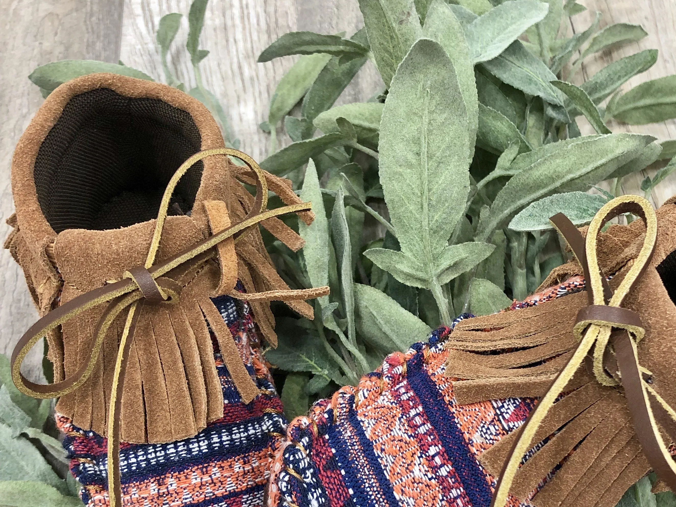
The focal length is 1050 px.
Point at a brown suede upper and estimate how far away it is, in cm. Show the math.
Location: (108, 253)
Edges: (108, 74), (167, 438)
Size in the image = √((167 − 108)² + (438 − 74)²) = 369 px
Real size ≈ 8.2 cm
Depth = focal length × real size / size in the image = 1050 × 8.2 / 369 = 23.3 cm
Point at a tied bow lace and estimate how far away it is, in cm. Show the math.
Location: (156, 293)
Edges: (57, 395), (264, 176)
Size in the image = √((264 − 57)² + (395 − 176)²) = 301 px
Real size ≈ 6.5 cm
Depth = focal length × real size / size in the image = 1050 × 6.5 / 301 = 22.7 cm
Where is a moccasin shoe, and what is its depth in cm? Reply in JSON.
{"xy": [160, 344], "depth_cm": 23.2}
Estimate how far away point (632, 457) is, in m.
0.22
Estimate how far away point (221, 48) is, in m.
0.32
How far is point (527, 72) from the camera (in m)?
0.27
